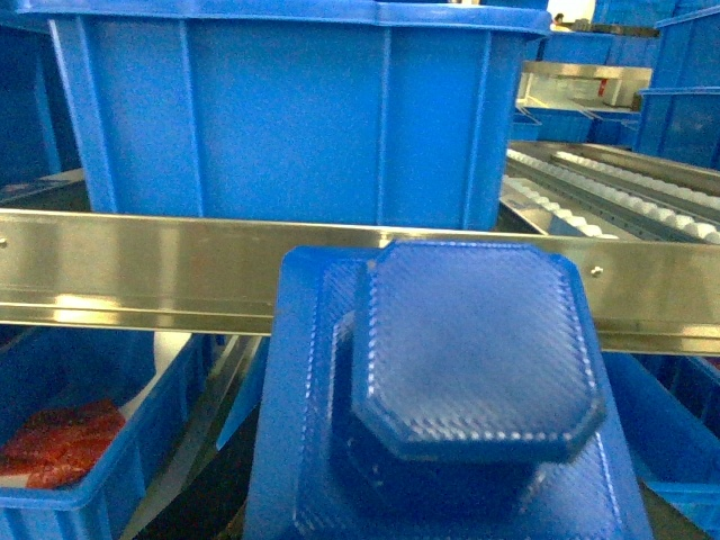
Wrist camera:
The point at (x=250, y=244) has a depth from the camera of 32.7 centimeters.
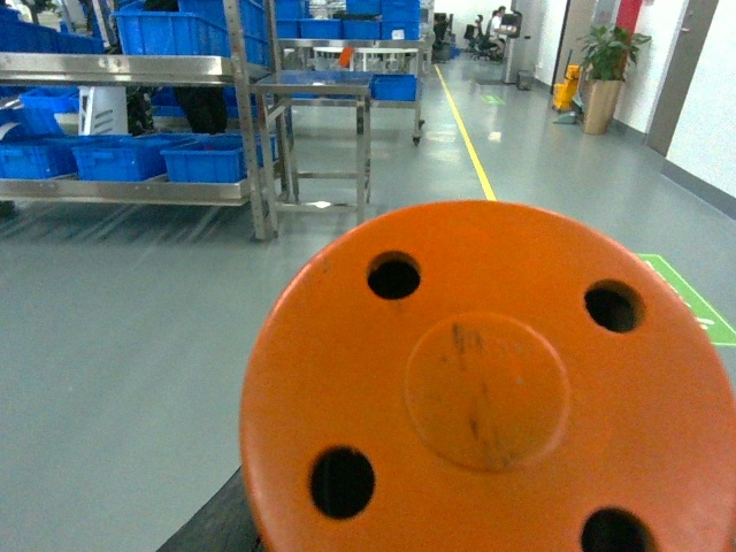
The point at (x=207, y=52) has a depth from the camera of 198.1 centimeters.
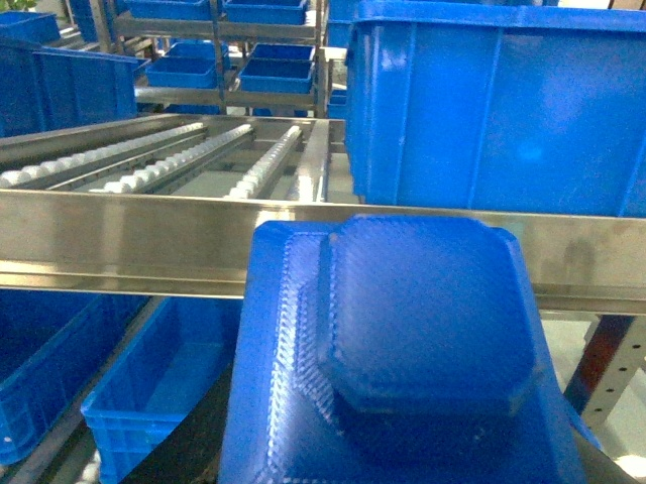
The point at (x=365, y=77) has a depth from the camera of 33.1 centimeters.
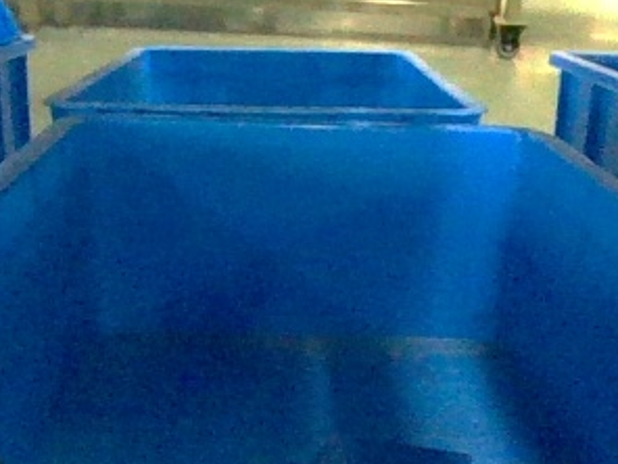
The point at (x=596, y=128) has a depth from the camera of 87.7 centimeters.
